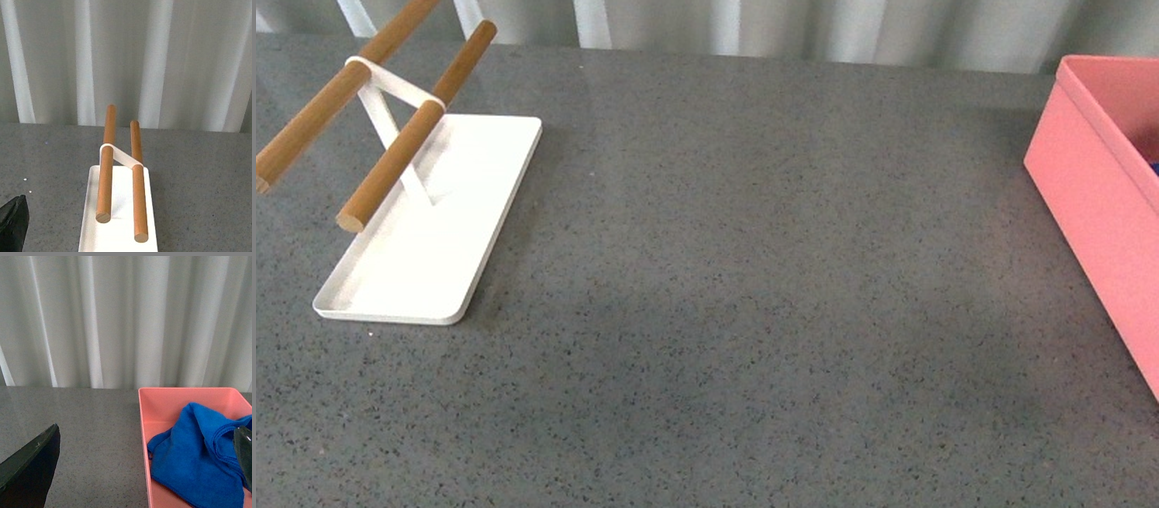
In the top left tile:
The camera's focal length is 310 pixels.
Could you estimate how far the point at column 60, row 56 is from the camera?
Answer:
69.3 centimetres or so.
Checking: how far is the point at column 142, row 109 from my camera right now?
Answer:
That's 73.6 centimetres.
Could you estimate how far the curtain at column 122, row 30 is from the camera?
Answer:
Roughly 64.8 centimetres.
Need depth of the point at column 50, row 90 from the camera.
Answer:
Looks like 71.4 centimetres.
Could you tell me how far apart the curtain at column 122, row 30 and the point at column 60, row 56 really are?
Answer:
About 15.1 centimetres.
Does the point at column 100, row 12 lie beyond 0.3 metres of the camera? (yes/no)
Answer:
Yes.
